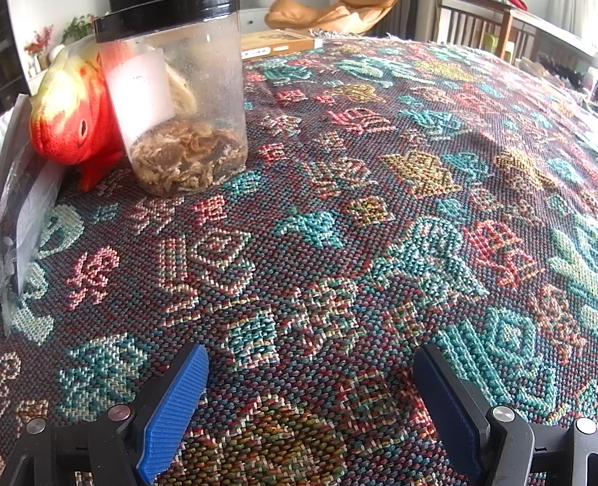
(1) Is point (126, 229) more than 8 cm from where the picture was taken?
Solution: Yes
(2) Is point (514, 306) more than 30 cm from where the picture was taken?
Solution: No
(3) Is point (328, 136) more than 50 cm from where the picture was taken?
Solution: No
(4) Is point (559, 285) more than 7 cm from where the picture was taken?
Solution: Yes
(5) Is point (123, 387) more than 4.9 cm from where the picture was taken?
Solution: Yes
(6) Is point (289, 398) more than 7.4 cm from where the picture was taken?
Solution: Yes
